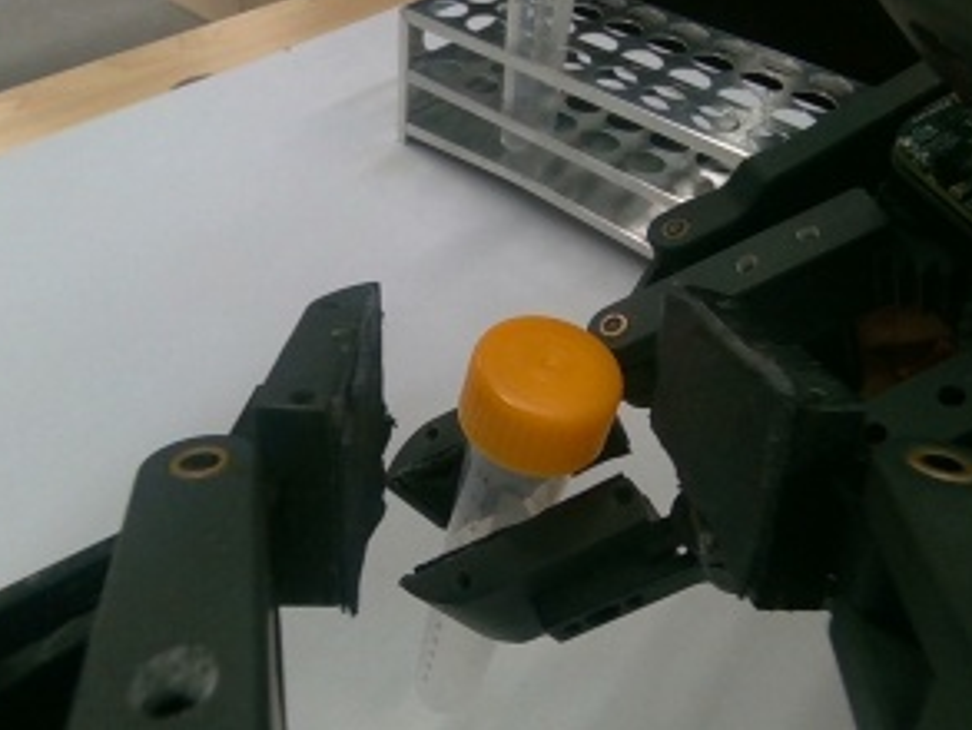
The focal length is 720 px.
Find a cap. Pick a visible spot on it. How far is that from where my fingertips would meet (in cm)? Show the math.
Where the fingertips would meet: pixel (508, 379), depth ≈ 11.4 cm
Cap: pixel (542, 389), depth ≈ 9.6 cm
Forward = object depth - fingertip depth = 9.6 - 11.4 = -1.8 cm
Right of the fingertips ≈ 0.3 cm
Down from the fingertips ≈ 0.0 cm
Total distance = √(forward² + right² + down²) = √((-1.8)² + 0.3² + 0.0²) = 1.8 cm
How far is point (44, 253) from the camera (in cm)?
31.0
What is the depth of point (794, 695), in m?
0.20
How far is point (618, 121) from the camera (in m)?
0.33
